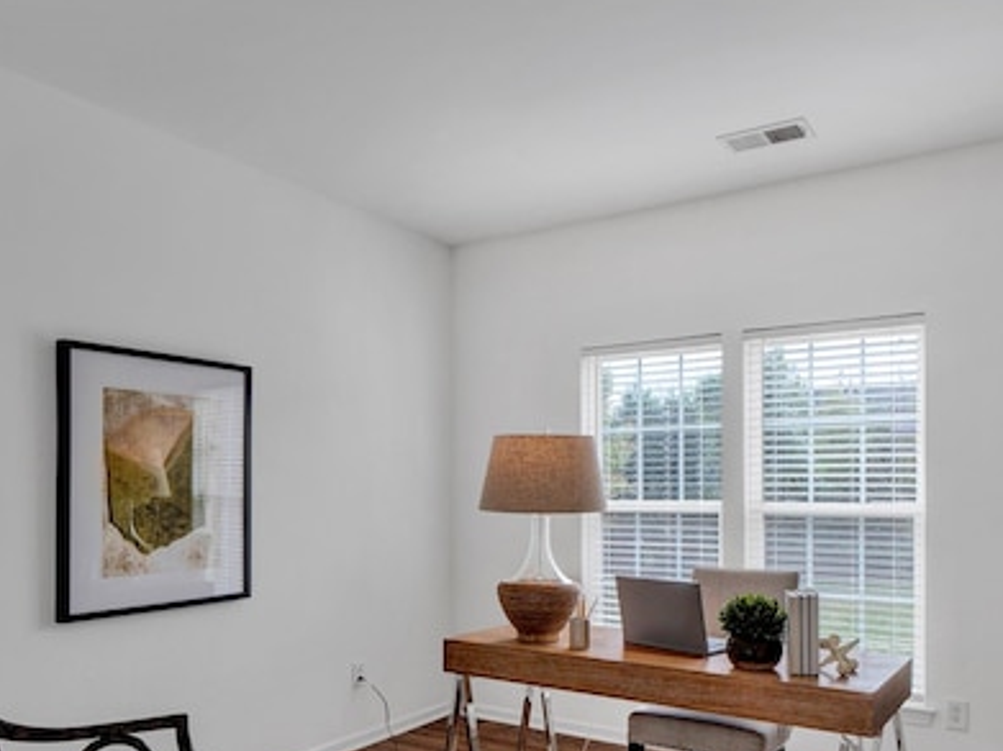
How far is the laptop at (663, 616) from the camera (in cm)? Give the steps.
Edge pixels: (623, 639), (721, 640)
Physical size ≈ 31.1 cm
Size in pixels = √((721 - 623)² + (640 - 639)²) = 98 px
Focal length ≈ 890 px
Depth = focal length × physical size / size in pixels = 890 × 31.1 / 98 = 282.4 cm
